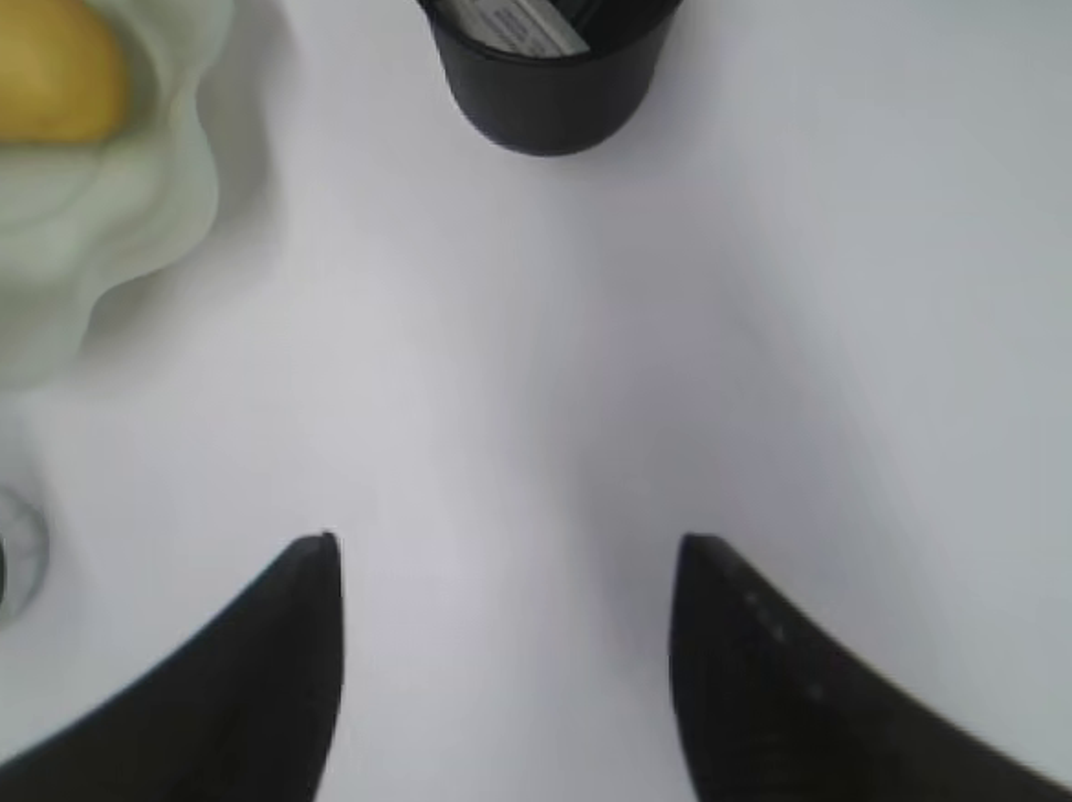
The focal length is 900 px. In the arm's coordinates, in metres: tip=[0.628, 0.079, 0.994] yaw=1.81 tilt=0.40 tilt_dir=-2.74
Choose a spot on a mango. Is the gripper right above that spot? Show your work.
Mango: pixel (0, 72)
Spot straight below the gripper: (532, 470)
Error right in the picture ≈ -0.173 m
Error up in the picture ≈ 0.131 m
Picture right, in the arm's axes = (cos(yaw), sin(yaw)) = (cos(1.81), sin(1.81)) = (-0.237, 0.972)
Picture up, in the arm's axes = (-sin(yaw), cos(yaw)) = (-0.972, -0.237)
Move = error right × picture right + error up × picture up = -0.173 × (-0.237, 0.972) + 0.131 × (-0.972, -0.237) = (-0.086, -0.199) m
Goal = tip + move = (0.628, 0.079) + (-0.086, -0.199) = (0.542, -0.120) m
Distance to move = √((-0.086)² + (-0.199)²) = 0.217 m
Lined up (within 0.02 m)? 0.217 ≥ 0.02, so no
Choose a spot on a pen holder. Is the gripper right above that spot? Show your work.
Pen holder: pixel (550, 72)
Spot straight below the gripper: (532, 470)
Error right in the picture ≈ 0.005 m
Error up in the picture ≈ 0.114 m
Picture right, in the arm's axes = (cos(yaw), sin(yaw)) = (cos(1.81), sin(1.81)) = (-0.237, 0.972)
Picture up, in the arm's axes = (-sin(yaw), cos(yaw)) = (-0.972, -0.237)
Move = error right × picture right + error up × picture up = 0.005 × (-0.237, 0.972) + 0.114 × (-0.972, -0.237) = (-0.112, -0.022) m
Goal = tip + move = (0.628, 0.079) + (-0.112, -0.022) = (0.516, 0.057) m
Distance to move = √((-0.112)² + (-0.022)²) = 0.114 m
Lined up (within 0.02 m)? 0.114 ≥ 0.02, so no
